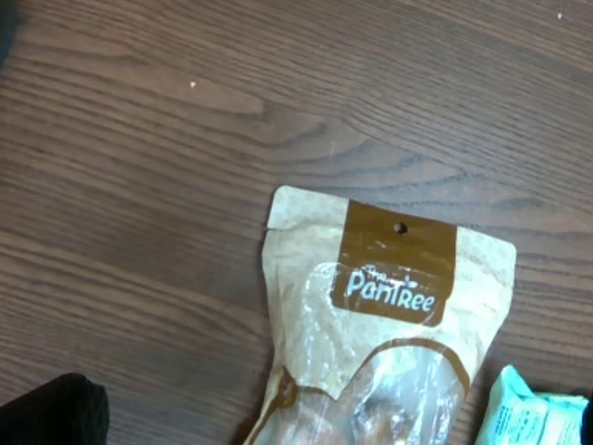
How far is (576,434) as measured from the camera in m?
0.274

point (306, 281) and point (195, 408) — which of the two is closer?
point (306, 281)

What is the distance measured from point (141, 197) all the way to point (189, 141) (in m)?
0.043

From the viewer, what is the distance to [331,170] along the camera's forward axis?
30.8cm

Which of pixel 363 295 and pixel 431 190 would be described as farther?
pixel 431 190

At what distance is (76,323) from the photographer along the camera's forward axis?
30.3 centimetres

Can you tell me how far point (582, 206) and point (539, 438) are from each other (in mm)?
147

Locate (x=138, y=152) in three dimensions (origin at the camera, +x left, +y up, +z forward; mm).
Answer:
(93, 42, 307)

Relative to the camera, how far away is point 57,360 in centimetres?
30.2

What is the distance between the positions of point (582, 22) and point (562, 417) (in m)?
0.251

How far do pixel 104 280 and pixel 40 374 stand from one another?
65 millimetres

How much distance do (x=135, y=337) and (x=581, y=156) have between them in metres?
0.301

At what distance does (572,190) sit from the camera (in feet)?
1.019

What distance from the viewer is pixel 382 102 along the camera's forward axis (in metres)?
0.311

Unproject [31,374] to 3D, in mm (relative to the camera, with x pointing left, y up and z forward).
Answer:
(152, -88, 301)

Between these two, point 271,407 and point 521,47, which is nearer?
point 271,407

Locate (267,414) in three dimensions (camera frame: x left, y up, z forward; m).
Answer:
(0.015, -0.105, 0.276)

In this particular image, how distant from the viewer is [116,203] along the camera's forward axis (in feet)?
1.003

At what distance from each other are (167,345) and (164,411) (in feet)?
0.128

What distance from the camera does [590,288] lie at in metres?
0.308

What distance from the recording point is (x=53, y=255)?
0.997 ft
